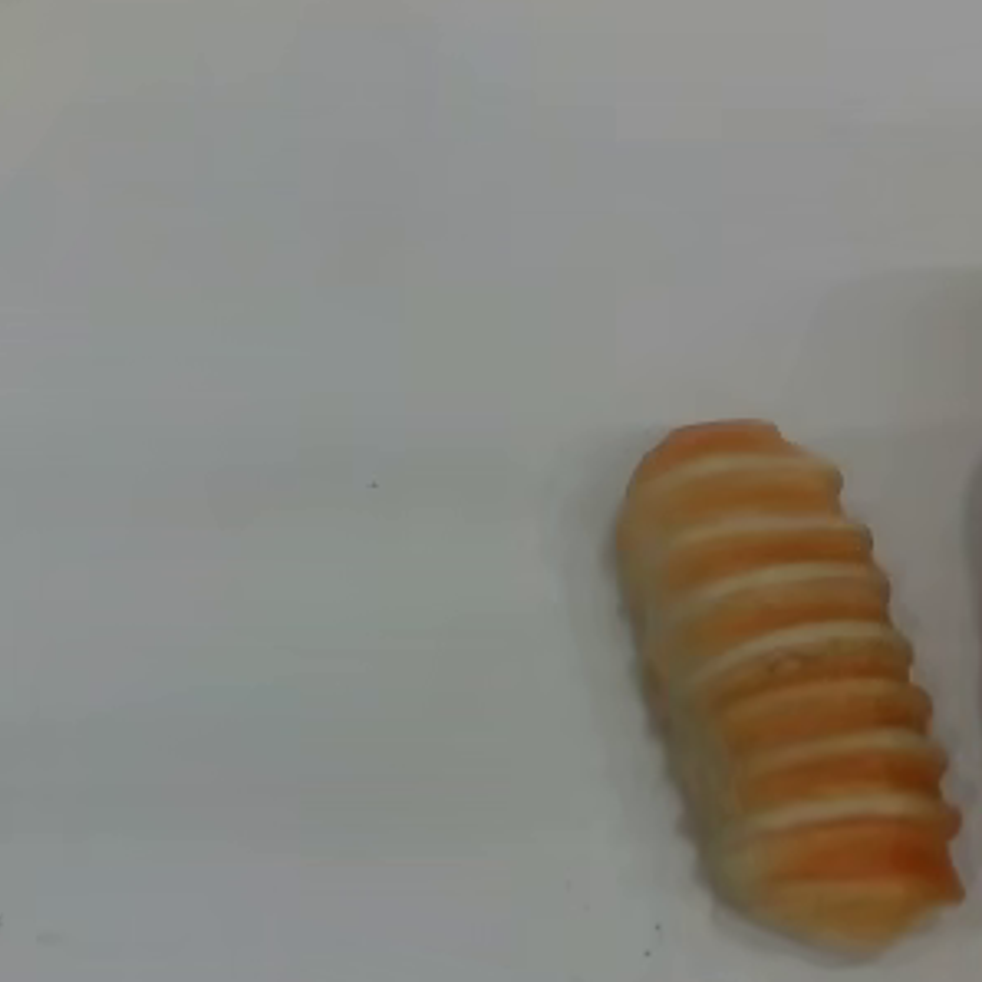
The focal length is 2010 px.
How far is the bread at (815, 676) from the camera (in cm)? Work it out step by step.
Actual size ≈ 6.4 cm
Edges: (661, 731), (907, 645)
Apparent size = √((907 - 661)² + (731 - 645)²) = 261 px
Depth = focal length × actual size / apparent size = 2010 × 6.4 / 261 = 49.3 cm
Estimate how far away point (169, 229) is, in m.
0.61
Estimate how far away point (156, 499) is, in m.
0.57
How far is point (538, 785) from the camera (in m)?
0.53
